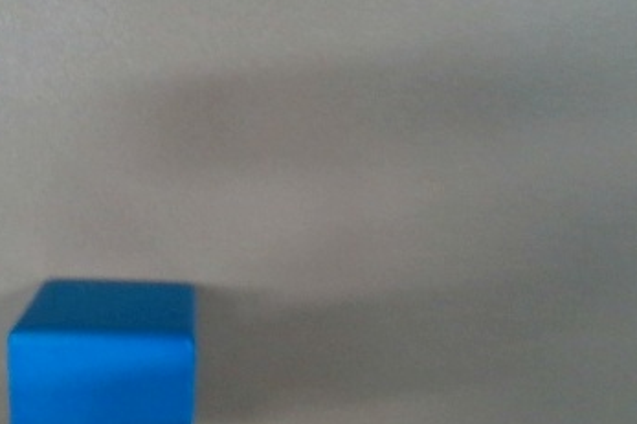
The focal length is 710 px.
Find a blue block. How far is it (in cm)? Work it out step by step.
Pixel: (100, 384)
Opposite edges: (8, 389), (195, 389)
Size in the image = 195 - 8 = 187 px
True size ~ 4.9 cm
Distance = focal length * true size / size in the image = 710 * 4.9 / 187 = 18.6 cm
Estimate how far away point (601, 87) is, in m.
0.218
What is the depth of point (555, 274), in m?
0.232
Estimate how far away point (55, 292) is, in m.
0.217
